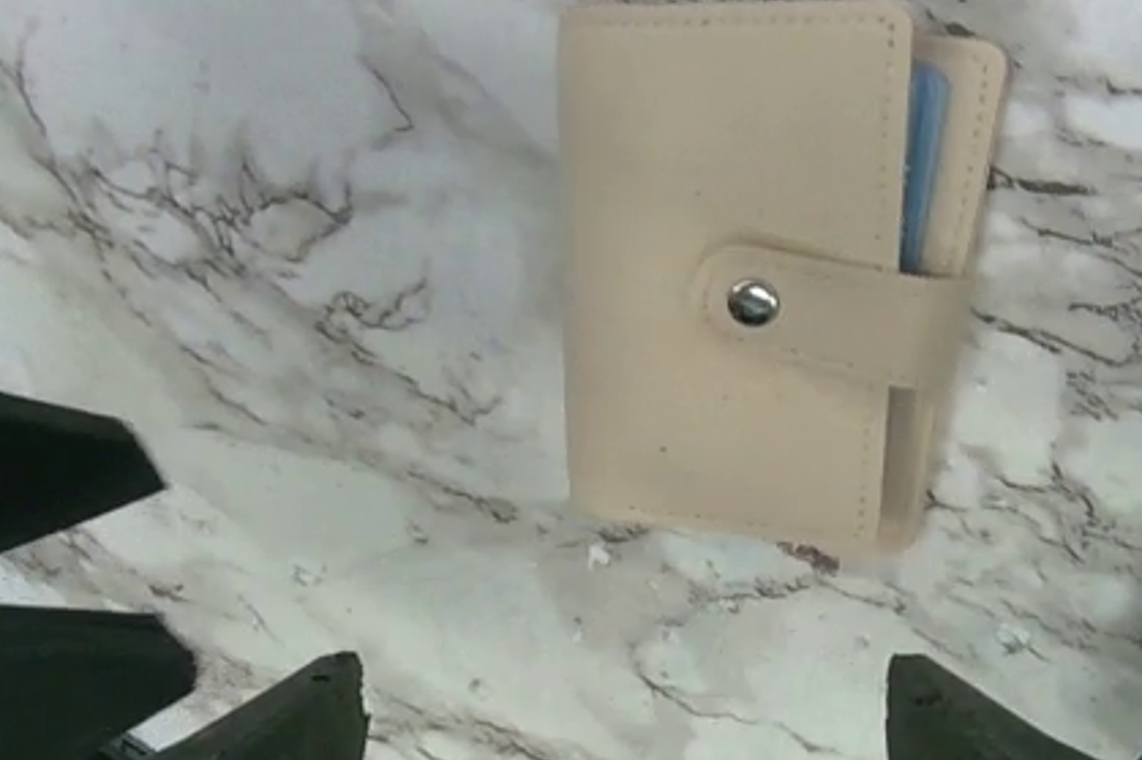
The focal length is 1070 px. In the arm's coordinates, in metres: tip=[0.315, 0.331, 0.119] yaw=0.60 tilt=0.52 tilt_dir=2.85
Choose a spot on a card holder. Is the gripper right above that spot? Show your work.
Card holder: pixel (756, 358)
Where the gripper would land: (781, 453)
Error right in the picture ~ -0.006 m
Error up in the picture ~ 0.020 m
Picture right, in the arm's axes = (cos(yaw), sin(yaw)) = (cos(0.60), sin(0.60)) = (0.825, 0.565)
Picture up, in the arm's axes = (-sin(yaw), cos(yaw)) = (-0.565, 0.825)
Move = error right * picture right + error up * picture up = -0.006 * (0.825, 0.565) + 0.020 * (-0.565, 0.825) = (-0.016, 0.013) m
New position = tip + move = (0.315, 0.331) + (-0.016, 0.013) = (0.299, 0.344) m
Distance to move = sqrt((-0.016)**2 + 0.013**2) = 0.021 m
Lined up (within 0.02 m)? 0.021 >= 0.02, so no
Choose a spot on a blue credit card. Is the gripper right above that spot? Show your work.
Blue credit card: pixel (925, 123)
Where the gripper would land: (781, 453)
Error right in the picture ~ 0.022 m
Error up in the picture ~ 0.064 m
Picture right, in the arm's axes = (cos(yaw), sin(yaw)) = (cos(0.60), sin(0.60)) = (0.825, 0.565)
Picture up, in the arm's axes = (-sin(yaw), cos(yaw)) = (-0.565, 0.825)
Move = error right * picture right + error up * picture up = 0.022 * (0.825, 0.565) + 0.064 * (-0.565, 0.825) = (-0.018, 0.065) m
New position = tip + move = (0.315, 0.331) + (-0.018, 0.065) = (0.297, 0.396) m
Distance to move = sqrt((-0.018)**2 + 0.065**2) = 0.067 m
Lined up (within 0.02 m)? 0.067 >= 0.02, so no
